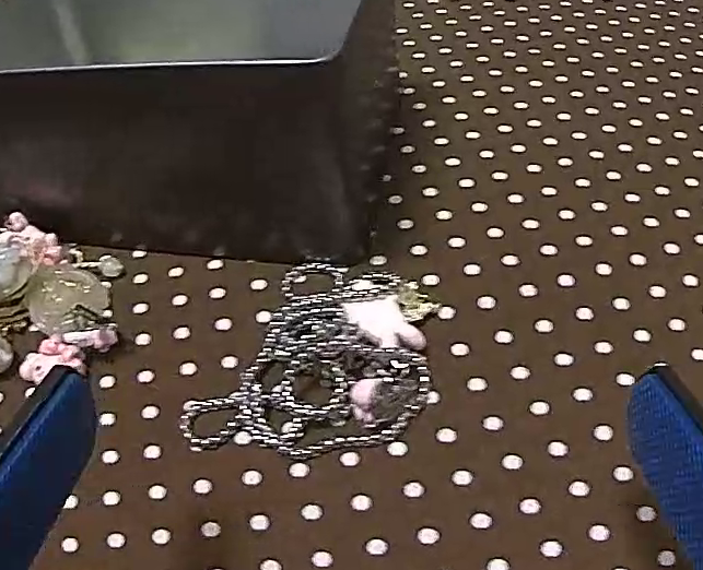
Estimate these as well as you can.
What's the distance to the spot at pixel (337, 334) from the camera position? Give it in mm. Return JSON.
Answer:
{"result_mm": 171}
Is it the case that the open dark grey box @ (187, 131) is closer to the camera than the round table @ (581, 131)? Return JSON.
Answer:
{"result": true}
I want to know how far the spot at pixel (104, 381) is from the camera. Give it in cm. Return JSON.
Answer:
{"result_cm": 17.6}
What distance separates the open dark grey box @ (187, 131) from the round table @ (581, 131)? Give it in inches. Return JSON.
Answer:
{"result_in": 5.4}
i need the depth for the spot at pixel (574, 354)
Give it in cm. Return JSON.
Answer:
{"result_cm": 16.7}
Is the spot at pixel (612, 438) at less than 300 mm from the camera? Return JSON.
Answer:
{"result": true}
